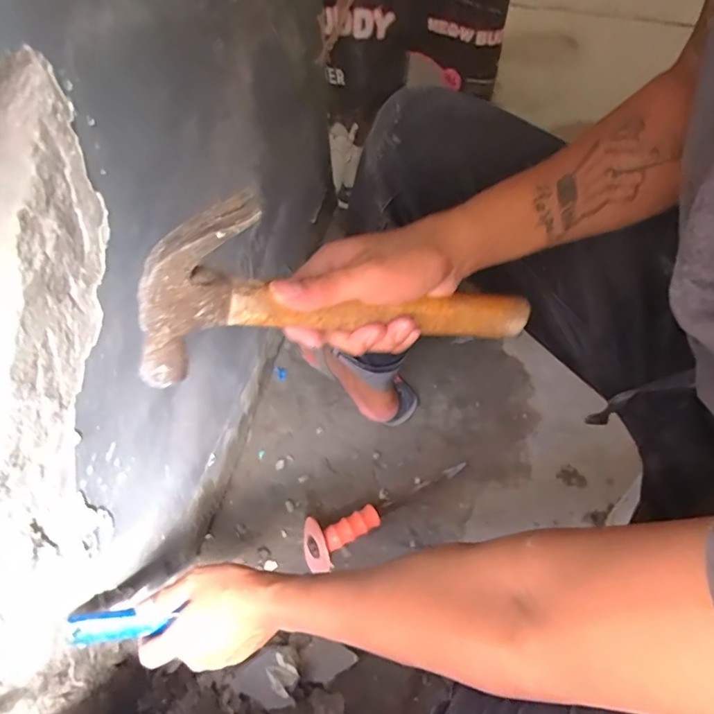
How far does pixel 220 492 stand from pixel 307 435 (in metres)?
0.153

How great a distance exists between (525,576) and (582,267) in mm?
274

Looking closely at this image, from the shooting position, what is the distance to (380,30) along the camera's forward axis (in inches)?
31.71

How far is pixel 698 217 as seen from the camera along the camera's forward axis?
235mm

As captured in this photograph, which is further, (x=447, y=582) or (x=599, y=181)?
(x=599, y=181)

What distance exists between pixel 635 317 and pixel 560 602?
266mm

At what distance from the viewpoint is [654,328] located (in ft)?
1.258

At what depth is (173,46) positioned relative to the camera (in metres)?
0.514

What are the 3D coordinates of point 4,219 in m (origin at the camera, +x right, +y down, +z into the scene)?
(-0.263, -0.103, 0.367)

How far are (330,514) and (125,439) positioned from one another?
0.303 m

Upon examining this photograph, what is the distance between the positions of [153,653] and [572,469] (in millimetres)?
575

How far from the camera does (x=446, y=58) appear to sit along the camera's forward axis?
0.778m

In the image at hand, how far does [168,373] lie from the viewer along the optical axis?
30.7 centimetres

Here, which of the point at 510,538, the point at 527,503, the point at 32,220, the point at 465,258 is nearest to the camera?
the point at 510,538

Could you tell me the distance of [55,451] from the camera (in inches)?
16.18

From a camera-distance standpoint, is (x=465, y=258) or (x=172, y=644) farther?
(x=172, y=644)

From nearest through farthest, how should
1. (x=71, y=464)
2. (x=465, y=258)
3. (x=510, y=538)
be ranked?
(x=510, y=538) < (x=465, y=258) < (x=71, y=464)

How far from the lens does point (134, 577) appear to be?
1.721ft

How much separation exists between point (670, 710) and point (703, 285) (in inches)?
7.28

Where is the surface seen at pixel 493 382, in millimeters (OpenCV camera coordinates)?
(223, 43, 806)

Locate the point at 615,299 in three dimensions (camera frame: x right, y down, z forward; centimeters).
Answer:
(21.3, -4.7, 40.4)

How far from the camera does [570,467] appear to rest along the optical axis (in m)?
0.715

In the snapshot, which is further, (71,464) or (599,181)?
(71,464)
